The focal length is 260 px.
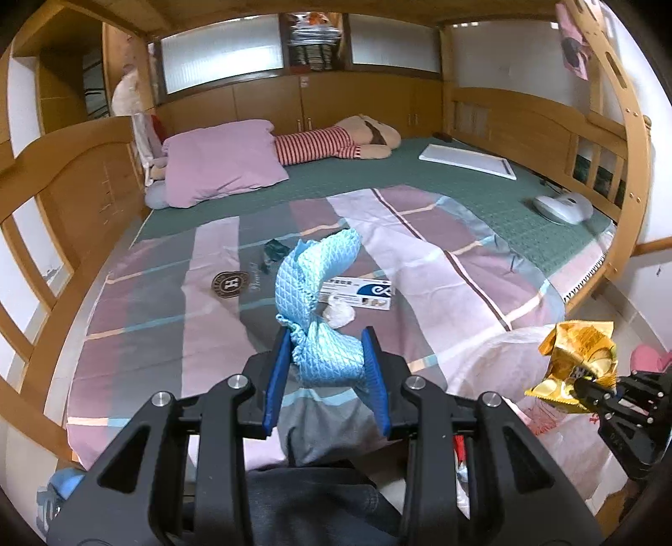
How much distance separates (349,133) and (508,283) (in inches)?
41.14

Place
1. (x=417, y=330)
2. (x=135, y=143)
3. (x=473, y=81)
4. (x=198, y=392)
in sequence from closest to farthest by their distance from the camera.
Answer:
(x=198, y=392) → (x=417, y=330) → (x=135, y=143) → (x=473, y=81)

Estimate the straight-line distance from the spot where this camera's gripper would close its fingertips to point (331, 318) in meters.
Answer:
0.254

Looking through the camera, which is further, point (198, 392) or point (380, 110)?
point (380, 110)

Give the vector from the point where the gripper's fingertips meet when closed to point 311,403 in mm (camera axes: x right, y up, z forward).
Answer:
(-18, -131, 158)

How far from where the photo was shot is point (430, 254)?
1.663 ft

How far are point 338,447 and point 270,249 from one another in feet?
1.170

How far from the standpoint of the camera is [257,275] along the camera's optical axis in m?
0.509

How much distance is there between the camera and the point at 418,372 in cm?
31.6

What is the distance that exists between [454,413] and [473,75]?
6.538ft

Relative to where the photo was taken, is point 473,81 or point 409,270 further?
point 473,81

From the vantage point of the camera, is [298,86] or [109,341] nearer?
[109,341]

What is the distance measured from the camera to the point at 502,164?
108.5 cm

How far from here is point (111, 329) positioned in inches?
15.65

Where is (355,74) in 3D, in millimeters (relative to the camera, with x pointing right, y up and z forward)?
(181, 1204, 1250)

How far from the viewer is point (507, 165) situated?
106.5 cm

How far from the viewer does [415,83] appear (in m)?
1.359

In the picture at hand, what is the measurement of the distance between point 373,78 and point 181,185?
4.306ft

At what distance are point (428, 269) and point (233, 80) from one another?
4.860 ft

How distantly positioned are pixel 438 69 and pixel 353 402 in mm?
2119

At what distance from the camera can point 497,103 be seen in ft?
3.436

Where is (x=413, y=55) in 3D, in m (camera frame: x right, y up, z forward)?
(0.611, 1.499, 1.259)

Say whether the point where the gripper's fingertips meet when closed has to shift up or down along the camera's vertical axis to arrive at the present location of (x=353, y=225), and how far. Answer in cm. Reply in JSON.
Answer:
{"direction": "up", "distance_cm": 14.2}

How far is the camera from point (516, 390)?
323 millimetres

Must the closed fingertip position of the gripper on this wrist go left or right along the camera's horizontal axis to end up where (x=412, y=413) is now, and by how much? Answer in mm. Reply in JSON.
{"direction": "right", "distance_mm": 26}

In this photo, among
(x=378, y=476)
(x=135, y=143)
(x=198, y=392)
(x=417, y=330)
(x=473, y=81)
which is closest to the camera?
(x=198, y=392)

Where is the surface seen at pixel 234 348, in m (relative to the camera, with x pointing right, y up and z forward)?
(-0.140, -0.121, 0.366)
